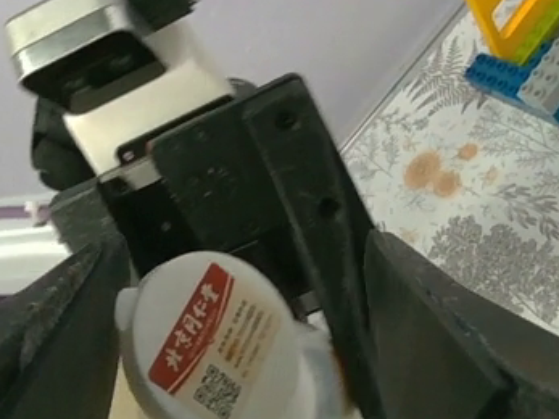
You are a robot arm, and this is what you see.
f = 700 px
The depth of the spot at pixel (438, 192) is 28.0 inches.
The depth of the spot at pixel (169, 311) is 5.7 inches.
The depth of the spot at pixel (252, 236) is 10.0 inches.
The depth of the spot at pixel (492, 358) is 3.2 inches.
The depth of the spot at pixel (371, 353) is 8.6 inches.
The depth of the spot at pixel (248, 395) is 5.8 inches.
